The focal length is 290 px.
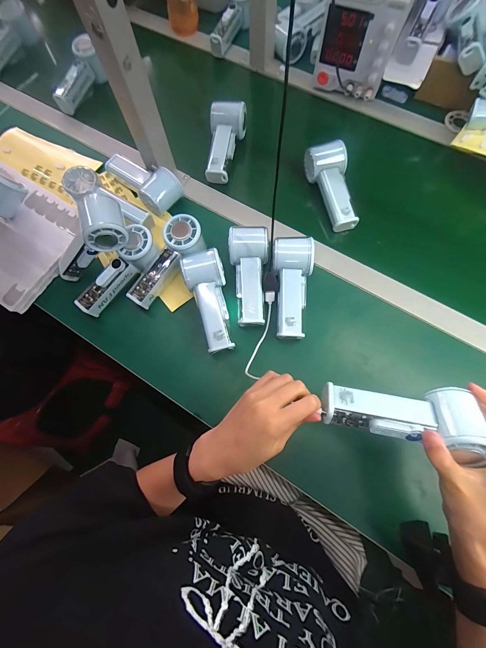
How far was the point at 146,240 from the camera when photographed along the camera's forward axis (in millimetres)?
437

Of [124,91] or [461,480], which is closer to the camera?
[461,480]

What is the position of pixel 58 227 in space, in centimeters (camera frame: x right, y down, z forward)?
(-32.6, -17.0, 51.5)

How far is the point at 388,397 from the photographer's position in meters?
0.289

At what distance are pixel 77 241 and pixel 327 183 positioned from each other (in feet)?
1.358

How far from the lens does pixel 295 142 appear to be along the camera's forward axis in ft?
2.368

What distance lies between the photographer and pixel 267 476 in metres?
0.538

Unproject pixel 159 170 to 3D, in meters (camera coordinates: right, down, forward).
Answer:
(-0.138, -0.253, 0.482)

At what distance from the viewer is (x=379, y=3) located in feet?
1.489

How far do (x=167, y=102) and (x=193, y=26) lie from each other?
232 mm

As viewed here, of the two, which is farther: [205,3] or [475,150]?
[205,3]

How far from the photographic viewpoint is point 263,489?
50.4 cm

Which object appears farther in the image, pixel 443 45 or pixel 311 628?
pixel 443 45

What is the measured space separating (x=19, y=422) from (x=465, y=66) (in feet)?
4.035

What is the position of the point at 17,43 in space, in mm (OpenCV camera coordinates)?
(-537, -668, 694)

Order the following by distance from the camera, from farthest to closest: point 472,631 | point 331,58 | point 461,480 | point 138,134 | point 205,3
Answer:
1. point 205,3
2. point 331,58
3. point 138,134
4. point 472,631
5. point 461,480

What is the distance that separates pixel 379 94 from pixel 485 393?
0.624 m

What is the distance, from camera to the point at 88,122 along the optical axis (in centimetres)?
65.8

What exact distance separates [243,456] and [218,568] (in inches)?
4.54

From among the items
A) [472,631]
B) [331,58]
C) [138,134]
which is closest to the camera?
[472,631]

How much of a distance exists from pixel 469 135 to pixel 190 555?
718 millimetres

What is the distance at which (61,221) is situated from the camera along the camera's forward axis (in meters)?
0.512

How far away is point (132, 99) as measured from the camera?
1.312 feet
